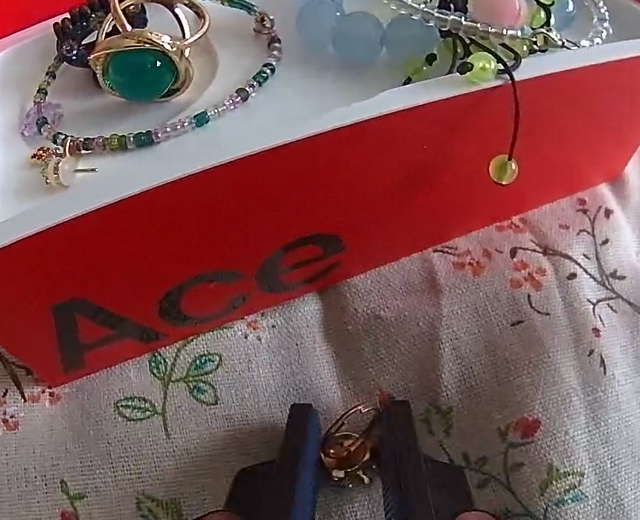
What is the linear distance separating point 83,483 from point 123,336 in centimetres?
3.6

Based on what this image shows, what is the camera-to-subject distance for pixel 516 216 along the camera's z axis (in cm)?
14.7

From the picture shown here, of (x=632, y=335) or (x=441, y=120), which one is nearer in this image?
(x=441, y=120)

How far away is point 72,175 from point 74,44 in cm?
4.0

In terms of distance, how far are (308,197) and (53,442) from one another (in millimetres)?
83

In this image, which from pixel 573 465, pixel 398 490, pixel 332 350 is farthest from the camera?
pixel 332 350

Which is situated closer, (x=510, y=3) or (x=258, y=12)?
(x=510, y=3)

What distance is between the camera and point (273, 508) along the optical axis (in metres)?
0.08

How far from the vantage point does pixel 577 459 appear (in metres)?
0.11

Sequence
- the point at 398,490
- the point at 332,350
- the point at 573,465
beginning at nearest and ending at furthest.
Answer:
1. the point at 398,490
2. the point at 573,465
3. the point at 332,350

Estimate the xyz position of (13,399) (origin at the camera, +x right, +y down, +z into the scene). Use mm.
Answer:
(-77, 34, 118)

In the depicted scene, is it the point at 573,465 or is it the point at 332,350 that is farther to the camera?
the point at 332,350

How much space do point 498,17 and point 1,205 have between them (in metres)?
0.10

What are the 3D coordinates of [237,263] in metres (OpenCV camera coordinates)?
(-0.017, 0.001, 0.110)

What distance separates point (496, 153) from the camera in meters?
0.11

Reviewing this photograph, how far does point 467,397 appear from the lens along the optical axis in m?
0.12

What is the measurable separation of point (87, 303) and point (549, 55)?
0.342 ft

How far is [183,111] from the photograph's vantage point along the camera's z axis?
0.356 feet

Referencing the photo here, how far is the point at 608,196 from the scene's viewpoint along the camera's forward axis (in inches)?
5.96

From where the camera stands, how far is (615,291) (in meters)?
0.13

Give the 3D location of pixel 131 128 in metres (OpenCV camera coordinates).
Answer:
(-0.039, -0.027, 0.106)

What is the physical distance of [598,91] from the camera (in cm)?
10.6
